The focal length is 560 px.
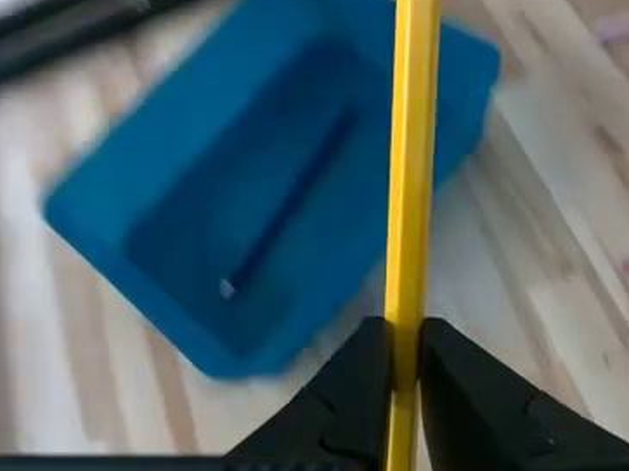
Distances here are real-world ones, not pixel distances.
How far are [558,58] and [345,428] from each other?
404 mm

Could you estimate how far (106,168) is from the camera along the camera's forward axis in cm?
38.9

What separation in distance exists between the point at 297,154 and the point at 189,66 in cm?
9.4

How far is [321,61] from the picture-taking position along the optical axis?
44.6cm

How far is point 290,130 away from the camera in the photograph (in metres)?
0.43

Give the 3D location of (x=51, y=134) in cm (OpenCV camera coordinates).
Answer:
(-21.6, -8.3, 48.3)

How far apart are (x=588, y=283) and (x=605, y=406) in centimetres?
7.3

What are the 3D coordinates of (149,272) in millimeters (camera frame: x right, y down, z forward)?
(-115, 27, 408)

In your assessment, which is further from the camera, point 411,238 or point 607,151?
point 607,151

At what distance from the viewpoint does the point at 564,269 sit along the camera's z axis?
1.100 feet

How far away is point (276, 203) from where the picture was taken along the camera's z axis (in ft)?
1.32

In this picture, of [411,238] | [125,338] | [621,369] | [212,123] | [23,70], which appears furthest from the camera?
[23,70]

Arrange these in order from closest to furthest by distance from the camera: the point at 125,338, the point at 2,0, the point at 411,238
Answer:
the point at 411,238, the point at 125,338, the point at 2,0

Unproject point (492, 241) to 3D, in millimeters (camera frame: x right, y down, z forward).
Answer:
(115, 4, 354)

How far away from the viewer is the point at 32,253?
44.0 centimetres

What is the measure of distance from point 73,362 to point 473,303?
10.71 inches

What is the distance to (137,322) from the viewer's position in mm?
395

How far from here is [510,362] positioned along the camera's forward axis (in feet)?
1.06

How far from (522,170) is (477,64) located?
0.257 feet

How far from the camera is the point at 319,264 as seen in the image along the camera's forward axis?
375 mm

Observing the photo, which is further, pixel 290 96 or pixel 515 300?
pixel 290 96

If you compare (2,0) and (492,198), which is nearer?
(492,198)

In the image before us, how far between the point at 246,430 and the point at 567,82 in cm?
32.1
